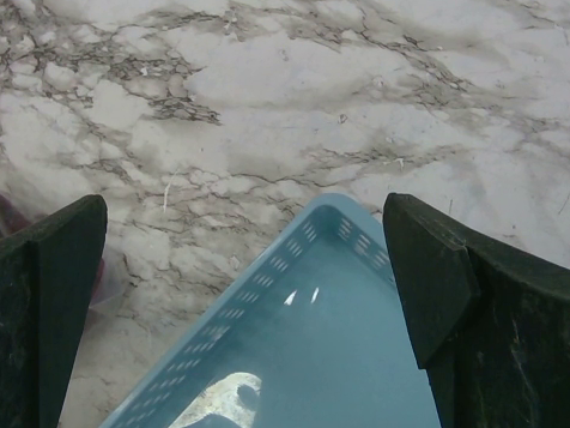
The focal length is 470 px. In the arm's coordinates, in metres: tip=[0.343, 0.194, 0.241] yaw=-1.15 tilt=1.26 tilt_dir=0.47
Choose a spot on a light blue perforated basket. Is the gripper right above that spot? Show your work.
Light blue perforated basket: pixel (307, 331)
Spot straight below the gripper: (294, 274)
Gap right in the picture: about 0.008 m
Gap up in the picture: about -0.040 m
Picture right, in the arm's axes = (cos(yaw), sin(yaw)) = (cos(-1.15), sin(-1.15)) = (0.408, -0.913)
Picture up, in the arm's axes = (-sin(yaw), cos(yaw)) = (0.913, 0.408)
Move = gap right * picture right + gap up * picture up = 0.008 * (0.408, -0.913) + (-0.040) * (0.913, 0.408) = (-0.033, -0.024) m
Goal = tip + move = (0.343, 0.194) + (-0.033, -0.024) = (0.310, 0.170) m
Distance to move = sqrt((-0.033)^2 + (-0.024)^2) = 0.041 m
Lined up (within 0.02 m)? 0.041 >= 0.02, so no
